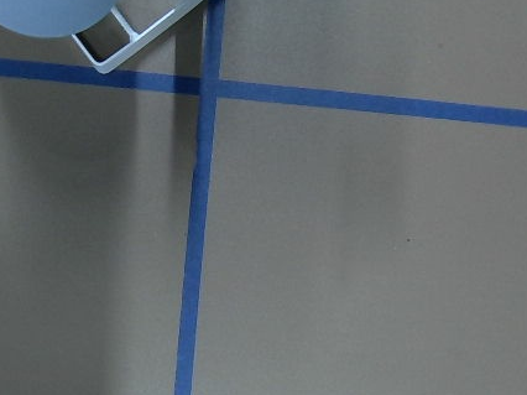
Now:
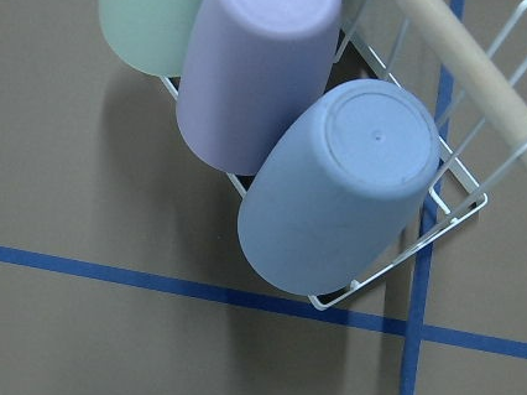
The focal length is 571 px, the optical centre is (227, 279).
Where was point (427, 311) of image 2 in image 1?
[222, 65]
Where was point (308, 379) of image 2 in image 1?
[96, 152]
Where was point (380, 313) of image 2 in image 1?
[171, 72]
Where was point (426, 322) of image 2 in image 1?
[222, 77]
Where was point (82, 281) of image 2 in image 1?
out of view
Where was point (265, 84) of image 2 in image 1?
out of view
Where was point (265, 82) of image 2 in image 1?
out of view
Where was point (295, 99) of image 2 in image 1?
out of view
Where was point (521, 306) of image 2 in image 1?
[325, 50]
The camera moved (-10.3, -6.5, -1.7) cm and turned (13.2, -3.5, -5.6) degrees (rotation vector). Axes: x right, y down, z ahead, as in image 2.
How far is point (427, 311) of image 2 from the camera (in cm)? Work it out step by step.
In image 1: (222, 65)
Lens distortion: small
Without the rotation = (222, 65) rotated by (-13.2, 3.5, 5.6) degrees = (270, 207)
Parallax in x = 270 - 427 = -157 px
Pixels from centre = 270 - 227 = 43 px
Depth = (focal length · move right - pixels from centre · move ahead) / parallax = (571 · (-10.3) - 43 · (-1.7)) / (-157) = (-5881.3 - (-73.1)) / (-157) = -5808.2 / (-157) = 37.0 cm
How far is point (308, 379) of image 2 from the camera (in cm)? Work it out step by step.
In image 1: (96, 152)
Lens distortion: small
Without the rotation = (96, 152) rotated by (-13.2, 3.5, 5.6) degrees = (141, 276)
Parallax in x = 141 - 308 = -167 px
Pixels from centre = 141 - 227 = -86 px
Depth = (focal length · move right - pixels from centre · move ahead) / parallax = (571 · (-10.3) - (-86) · (-1.7)) / (-167) = (-5881.3 - 146.2) / (-167) = -6027.5 / (-167) = 36.1 cm
